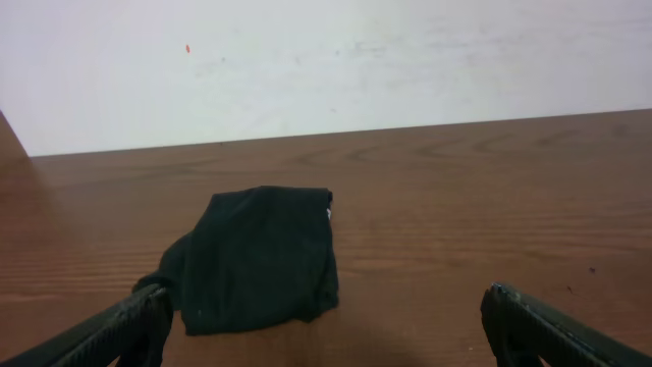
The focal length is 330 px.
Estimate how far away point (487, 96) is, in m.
0.59
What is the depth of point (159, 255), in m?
0.36
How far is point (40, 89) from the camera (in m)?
0.56
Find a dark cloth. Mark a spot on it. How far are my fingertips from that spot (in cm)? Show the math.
Where the fingertips would meet: pixel (325, 301), depth: about 9.5 cm
Dark cloth: pixel (246, 273), depth: about 30.8 cm
Ahead = object depth - fingertip depth = 30.8 - 9.5 = 21.3 cm
Right of the fingertips: about -7.6 cm
Down from the fingertips: about 5.0 cm
Straight-line distance = sqrt(ahead^2 + right^2 + down^2) = sqrt(21.3^2 + (-7.6)^2 + 5.0^2) = 23.2 cm
